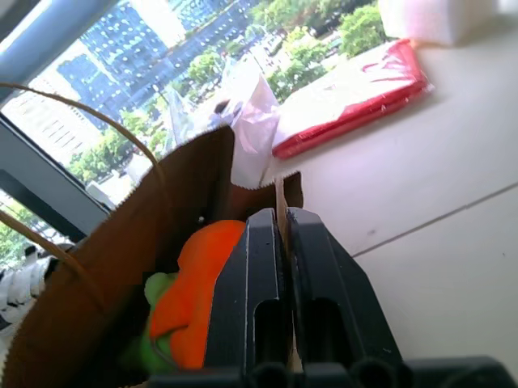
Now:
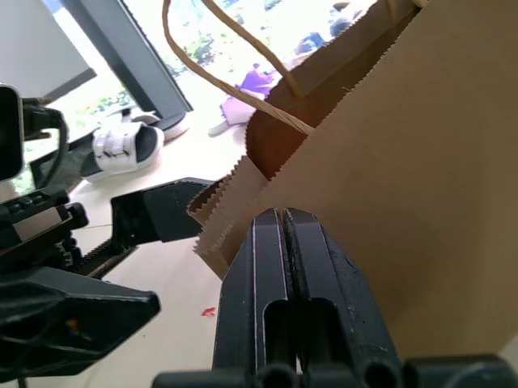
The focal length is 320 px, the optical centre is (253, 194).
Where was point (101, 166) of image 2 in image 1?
[8, 319]
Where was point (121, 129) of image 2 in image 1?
[27, 272]
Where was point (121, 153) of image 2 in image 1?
[29, 300]
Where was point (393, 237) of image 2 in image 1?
out of view
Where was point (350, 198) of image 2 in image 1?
out of view
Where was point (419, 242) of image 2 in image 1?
out of view
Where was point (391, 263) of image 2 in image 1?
out of view
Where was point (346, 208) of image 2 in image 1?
out of view
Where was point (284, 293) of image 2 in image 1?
on the gripper
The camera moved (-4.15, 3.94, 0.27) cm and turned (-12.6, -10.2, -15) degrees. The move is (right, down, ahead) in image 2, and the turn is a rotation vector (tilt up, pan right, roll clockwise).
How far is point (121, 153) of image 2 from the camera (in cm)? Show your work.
Same point in image 1: (29, 300)
Lens distortion: small
Corrected for the turn = (29, 300) rotated by (12.6, 10.2, 15) degrees = (101, 174)
Disparity in y = 174 - 153 = 21 px
Pixels from centre = 174 - 194 = -20 px
Depth = (focal length · move down - pixels from centre · move ahead) / disparity = (320 · 3.94 - (-20) · 0.27) / 21 = (1260.8 - (-5.4)) / 21 = 1266.2 / 21 = 60.3 cm
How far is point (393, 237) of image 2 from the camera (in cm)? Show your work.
Same point in image 1: out of view, so can't triangulate
Depth ≈ 10.1 cm
